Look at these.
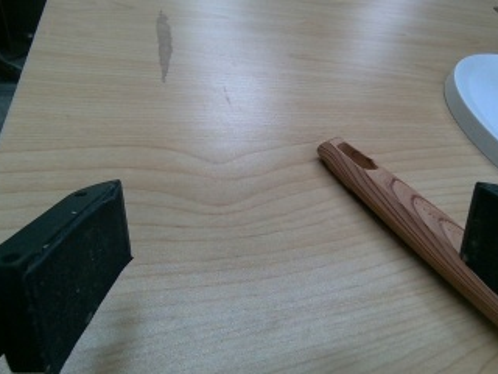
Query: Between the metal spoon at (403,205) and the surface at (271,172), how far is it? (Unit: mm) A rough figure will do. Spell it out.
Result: Sixty-one millimetres
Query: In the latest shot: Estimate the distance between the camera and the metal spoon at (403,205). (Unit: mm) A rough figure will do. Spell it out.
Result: One hundred forty-four millimetres
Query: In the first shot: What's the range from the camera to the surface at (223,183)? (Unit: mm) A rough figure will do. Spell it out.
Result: One hundred fifty-three millimetres
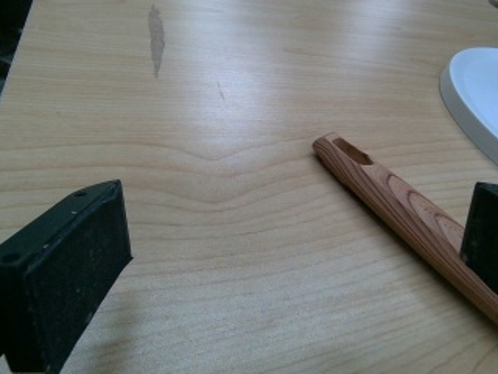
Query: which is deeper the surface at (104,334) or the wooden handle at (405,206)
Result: The wooden handle at (405,206)
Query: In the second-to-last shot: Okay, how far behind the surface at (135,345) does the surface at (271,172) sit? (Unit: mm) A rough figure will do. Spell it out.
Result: Fifty-nine millimetres
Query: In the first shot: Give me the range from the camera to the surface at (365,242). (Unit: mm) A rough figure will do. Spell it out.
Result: One hundred forty-five millimetres
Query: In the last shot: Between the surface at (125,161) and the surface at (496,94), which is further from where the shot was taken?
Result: The surface at (496,94)
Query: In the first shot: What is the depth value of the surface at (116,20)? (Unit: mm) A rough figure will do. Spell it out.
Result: Two hundred thirty-one millimetres
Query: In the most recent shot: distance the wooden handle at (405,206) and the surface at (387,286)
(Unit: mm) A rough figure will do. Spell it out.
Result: Thirty-four millimetres
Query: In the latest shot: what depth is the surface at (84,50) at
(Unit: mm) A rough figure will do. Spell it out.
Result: One hundred ninety-six millimetres
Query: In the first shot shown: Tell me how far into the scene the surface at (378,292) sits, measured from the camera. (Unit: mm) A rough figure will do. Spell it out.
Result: One hundred thirty millimetres
